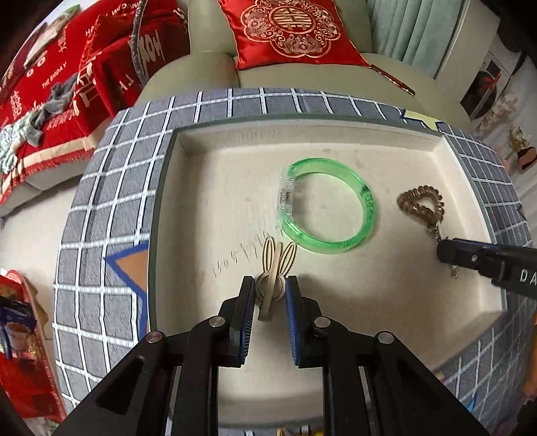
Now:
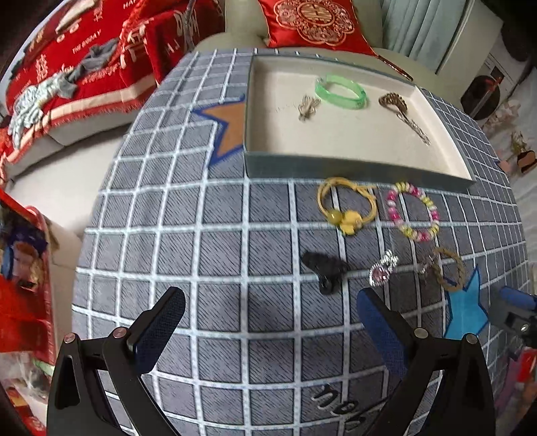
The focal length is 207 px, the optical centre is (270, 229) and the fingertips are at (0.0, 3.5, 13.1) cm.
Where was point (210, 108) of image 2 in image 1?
[124, 257]
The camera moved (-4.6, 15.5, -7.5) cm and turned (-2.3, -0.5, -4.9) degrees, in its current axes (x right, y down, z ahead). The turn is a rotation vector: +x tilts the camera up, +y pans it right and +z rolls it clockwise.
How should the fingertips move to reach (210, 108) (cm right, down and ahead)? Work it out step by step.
In image 1: (124, 257)
Lens distortion: too large to triangulate
Estimated depth: about 21.7 cm
Right of the camera: about -7.5 cm
Down from the camera: about -14.9 cm
Offset = (right, down, depth) - fingertips = (-7.5, -14.9, 21.7) - (0.0, 3.5, 13.1) = (-7.5, -18.4, 8.6) cm
Would the fingertips close on that exact spot? no
